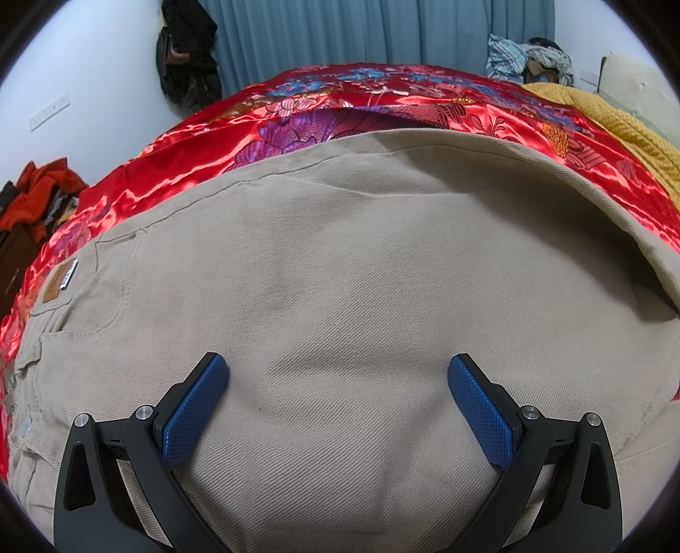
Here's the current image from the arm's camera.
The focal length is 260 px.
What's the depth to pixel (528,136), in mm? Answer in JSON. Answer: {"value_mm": 180}
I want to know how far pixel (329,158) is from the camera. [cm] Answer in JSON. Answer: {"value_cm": 16.5}
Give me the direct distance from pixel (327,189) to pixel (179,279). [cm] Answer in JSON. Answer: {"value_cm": 10.0}
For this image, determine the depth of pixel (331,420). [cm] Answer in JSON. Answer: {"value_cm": 8.2}
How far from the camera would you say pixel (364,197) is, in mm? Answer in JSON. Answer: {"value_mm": 149}
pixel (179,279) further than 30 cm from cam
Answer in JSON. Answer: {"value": false}
